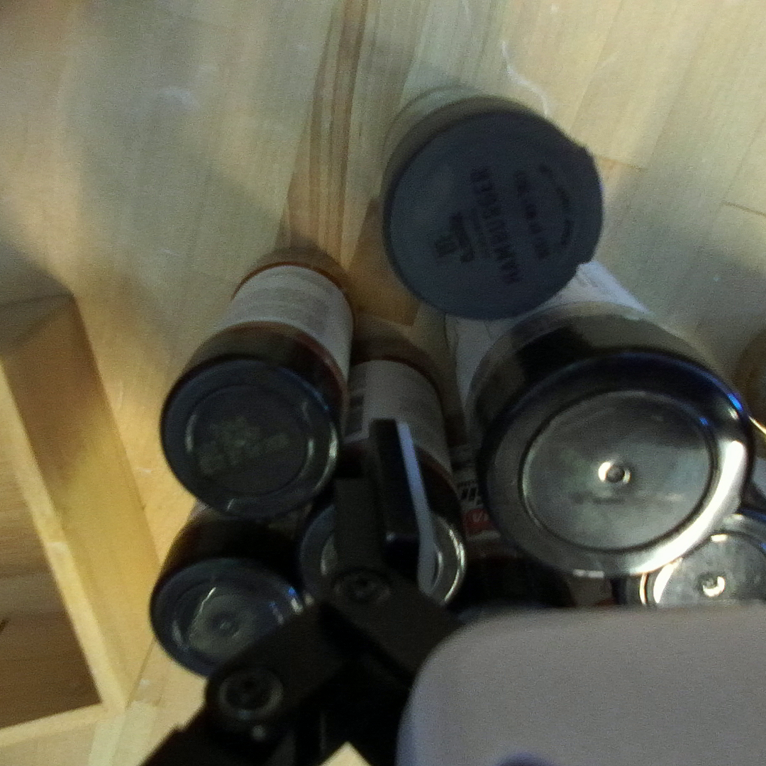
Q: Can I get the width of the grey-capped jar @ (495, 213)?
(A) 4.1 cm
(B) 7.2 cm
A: A
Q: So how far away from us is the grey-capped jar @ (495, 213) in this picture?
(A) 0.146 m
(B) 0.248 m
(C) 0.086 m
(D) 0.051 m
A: A
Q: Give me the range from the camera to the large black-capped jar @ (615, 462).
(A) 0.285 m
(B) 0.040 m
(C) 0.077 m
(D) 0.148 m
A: D
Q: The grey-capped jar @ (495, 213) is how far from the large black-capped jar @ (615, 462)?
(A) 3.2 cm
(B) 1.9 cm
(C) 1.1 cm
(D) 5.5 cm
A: D
